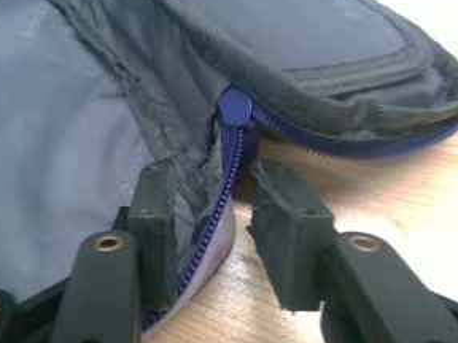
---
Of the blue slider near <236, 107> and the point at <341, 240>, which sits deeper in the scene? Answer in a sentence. Comparing the point at <341, 240> and the blue slider near <236, 107>, the more distant object is the blue slider near <236, 107>.
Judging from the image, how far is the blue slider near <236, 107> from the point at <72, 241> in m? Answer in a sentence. The direct distance between the blue slider near <236, 107> and the point at <72, 241> works out to 0.077 meters.
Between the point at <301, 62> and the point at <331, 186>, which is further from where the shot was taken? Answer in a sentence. Looking at the point at <331, 186> and the point at <301, 62>, the one further back is the point at <331, 186>.
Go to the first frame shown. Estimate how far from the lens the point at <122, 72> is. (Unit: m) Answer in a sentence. The camera is separated from the point at <122, 72> by 0.151 meters.
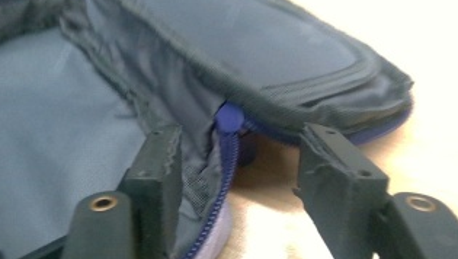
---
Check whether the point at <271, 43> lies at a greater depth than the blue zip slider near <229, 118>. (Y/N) Y
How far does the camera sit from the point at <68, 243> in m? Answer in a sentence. The z-distance from the camera to the point at <68, 243> is 0.054 meters.
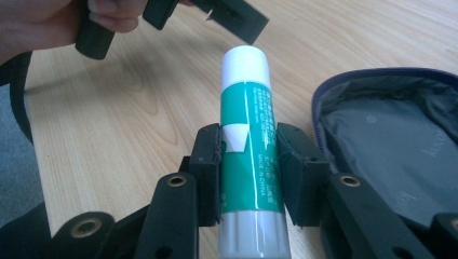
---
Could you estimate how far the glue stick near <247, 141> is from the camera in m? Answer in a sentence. From where the picture was taken, the glue stick near <247, 141> is about 0.090 meters away.
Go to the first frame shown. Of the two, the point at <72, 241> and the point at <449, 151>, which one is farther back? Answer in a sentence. Seen from the camera, of the point at <72, 241> and the point at <449, 151> the further one is the point at <449, 151>.
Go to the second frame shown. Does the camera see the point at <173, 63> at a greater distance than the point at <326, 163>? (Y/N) Y
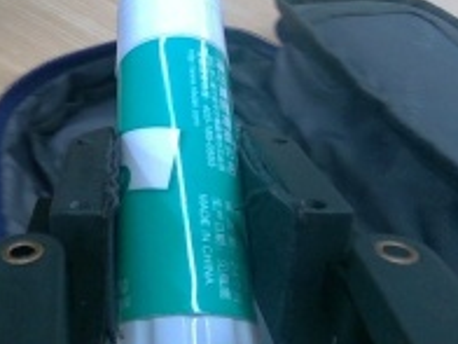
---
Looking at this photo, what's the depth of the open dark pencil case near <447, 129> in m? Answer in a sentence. Looking through the camera, the open dark pencil case near <447, 129> is about 0.188 meters away.
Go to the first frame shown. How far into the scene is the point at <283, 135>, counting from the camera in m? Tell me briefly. The point at <283, 135> sits 0.105 meters from the camera.
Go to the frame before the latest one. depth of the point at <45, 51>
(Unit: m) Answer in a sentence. The distance between the camera and the point at <45, 51> comes out to 0.277 meters.
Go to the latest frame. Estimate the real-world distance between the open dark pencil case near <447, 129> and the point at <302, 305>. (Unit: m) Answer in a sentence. The distance separating the open dark pencil case near <447, 129> and the point at <302, 305> is roughly 0.129 meters.
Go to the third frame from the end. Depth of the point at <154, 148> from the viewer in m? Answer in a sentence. The distance between the lens and the point at <154, 148> is 0.083 meters.
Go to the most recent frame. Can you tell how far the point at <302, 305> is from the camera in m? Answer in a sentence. The z-distance from the camera to the point at <302, 305> is 0.081 meters.
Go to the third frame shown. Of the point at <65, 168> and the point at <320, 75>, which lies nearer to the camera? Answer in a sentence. Depth-wise, of the point at <65, 168> and the point at <320, 75>, the nearer is the point at <65, 168>.
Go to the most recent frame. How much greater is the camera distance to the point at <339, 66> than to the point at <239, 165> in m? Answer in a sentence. The camera's distance to the point at <339, 66> is greater than its distance to the point at <239, 165> by 0.110 meters.
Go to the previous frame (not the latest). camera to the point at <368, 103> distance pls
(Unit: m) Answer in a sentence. The point at <368, 103> appears at a camera distance of 0.190 meters.
